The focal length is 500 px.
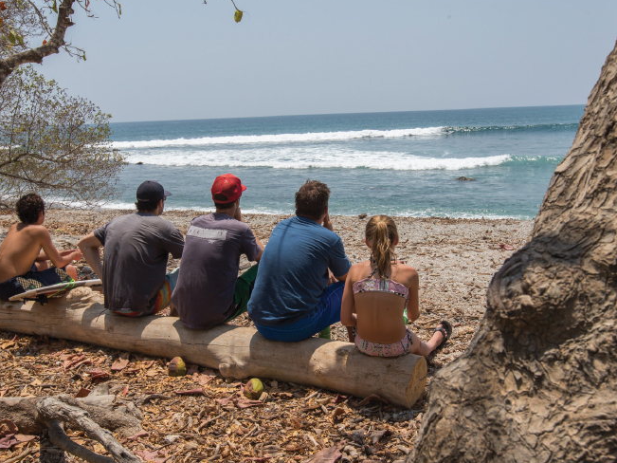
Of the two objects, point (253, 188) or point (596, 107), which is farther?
point (253, 188)

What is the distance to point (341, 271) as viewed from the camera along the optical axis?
144 inches

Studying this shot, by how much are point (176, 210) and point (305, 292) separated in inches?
464

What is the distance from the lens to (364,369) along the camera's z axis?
317 cm

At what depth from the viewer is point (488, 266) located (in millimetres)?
6534

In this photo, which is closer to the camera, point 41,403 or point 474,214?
point 41,403

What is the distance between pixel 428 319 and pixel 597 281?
126 inches

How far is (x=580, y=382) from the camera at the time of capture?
1.47 m

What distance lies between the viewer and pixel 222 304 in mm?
3775

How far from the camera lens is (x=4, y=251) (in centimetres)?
425

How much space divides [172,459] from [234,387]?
2.85 ft

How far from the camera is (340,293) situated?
12.4 ft

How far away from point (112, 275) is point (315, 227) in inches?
67.9

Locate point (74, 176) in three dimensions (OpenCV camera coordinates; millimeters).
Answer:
(-4489, -1047, 9720)

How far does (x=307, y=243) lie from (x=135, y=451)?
164cm

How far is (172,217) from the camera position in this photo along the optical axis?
12.4m

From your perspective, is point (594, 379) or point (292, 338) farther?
point (292, 338)

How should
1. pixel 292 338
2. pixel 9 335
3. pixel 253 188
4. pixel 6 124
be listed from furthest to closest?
pixel 253 188
pixel 6 124
pixel 9 335
pixel 292 338

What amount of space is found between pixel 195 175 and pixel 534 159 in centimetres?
1684

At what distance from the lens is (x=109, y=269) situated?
406cm

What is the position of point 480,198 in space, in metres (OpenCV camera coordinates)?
(5.41, -1.03, 15.42)

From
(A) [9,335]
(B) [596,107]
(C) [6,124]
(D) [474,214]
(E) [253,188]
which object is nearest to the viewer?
(B) [596,107]

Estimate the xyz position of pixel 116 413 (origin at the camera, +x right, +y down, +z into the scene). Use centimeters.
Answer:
(-112, 106, 295)
